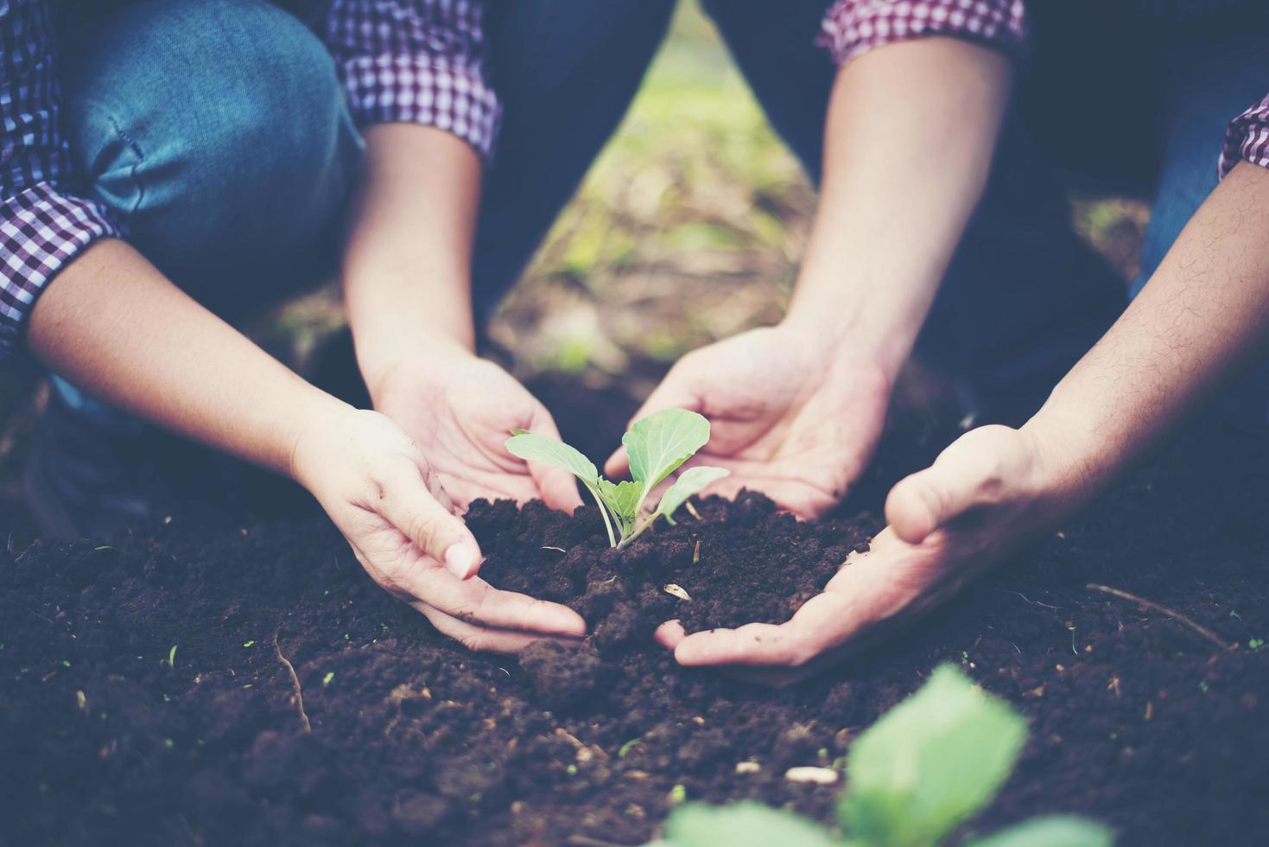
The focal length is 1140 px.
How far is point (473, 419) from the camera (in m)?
0.557
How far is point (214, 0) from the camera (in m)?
0.586
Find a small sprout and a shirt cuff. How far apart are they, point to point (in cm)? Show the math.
Small sprout: at (646, 470), depth ≈ 51.1 cm
Shirt cuff: at (422, 97), depth ≈ 66.1 cm
Difference in the image plane ≈ 24.6 cm
Depth difference = 66.1 − 51.1 = 15.0 cm
Total distance = √(difference in the image plane² + depth difference²) = √(24.6² + 15.0²) = 28.8 cm
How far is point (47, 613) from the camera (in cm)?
48.8
